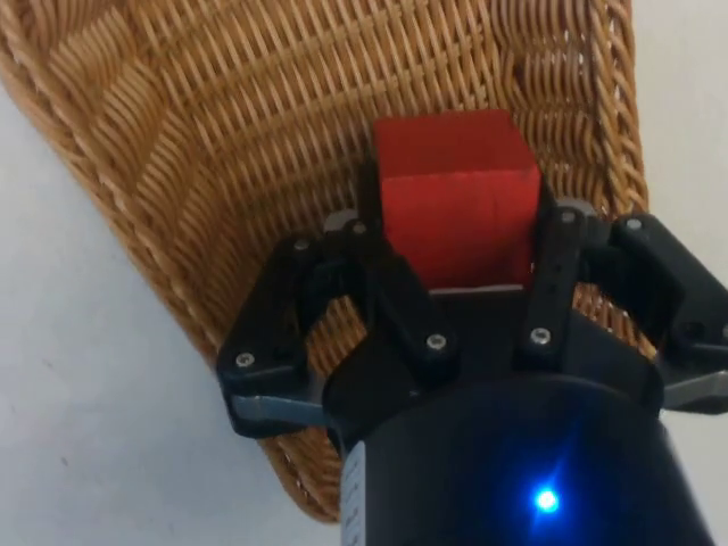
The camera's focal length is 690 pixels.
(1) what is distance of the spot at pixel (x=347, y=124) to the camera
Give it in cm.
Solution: 28.6 centimetres.
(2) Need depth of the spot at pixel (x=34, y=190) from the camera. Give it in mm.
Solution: Looks like 293 millimetres.
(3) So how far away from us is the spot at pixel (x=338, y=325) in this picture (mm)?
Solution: 336 millimetres, roughly.
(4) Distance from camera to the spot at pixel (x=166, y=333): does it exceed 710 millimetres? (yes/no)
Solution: No.
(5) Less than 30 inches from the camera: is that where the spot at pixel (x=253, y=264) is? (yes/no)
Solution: Yes.
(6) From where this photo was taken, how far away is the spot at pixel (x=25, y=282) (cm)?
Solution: Approximately 31.6 centimetres.
